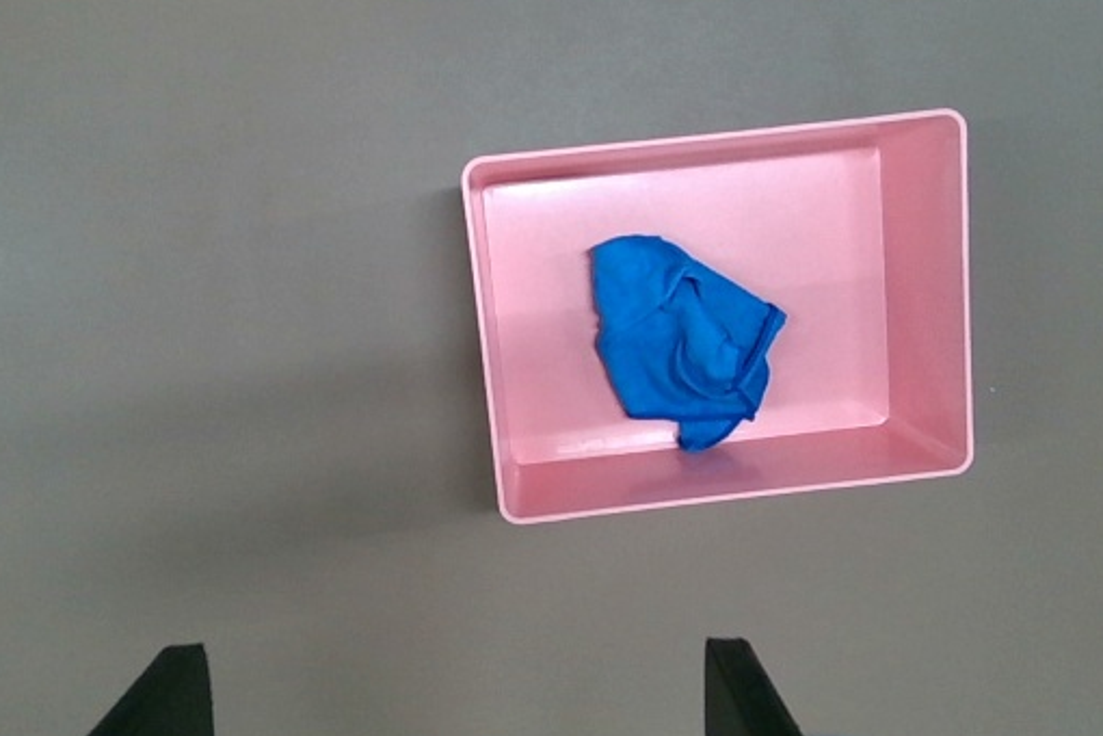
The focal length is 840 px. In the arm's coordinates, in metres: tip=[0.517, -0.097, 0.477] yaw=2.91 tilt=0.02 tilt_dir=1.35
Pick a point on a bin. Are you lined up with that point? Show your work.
Bin: pixel (487, 371)
Going straight down, the gripper lands at: (491, 354)
Offset right in the image ~ -0.003 m
Offset up in the image ~ -0.009 m
Image right, in the arm's axes = (cos(yaw), sin(yaw)) = (cos(2.91), sin(2.91)) = (-0.973, 0.230)
Image up, in the arm's axes = (-sin(yaw), cos(yaw)) = (-0.230, -0.973)
Move = offset right * image right + offset up * image up = -0.003 * (-0.973, 0.230) + (-0.009) * (-0.230, -0.973) = (0.005, 0.008) m
Target = tip + move = (0.517, -0.097) + (0.005, 0.008) = (0.522, -0.089) m
Length of the move = sqrt(0.005**2 + 0.008**2) = 0.009 m
Lined up (within 0.02 m)? 0.009 < 0.02, so yes
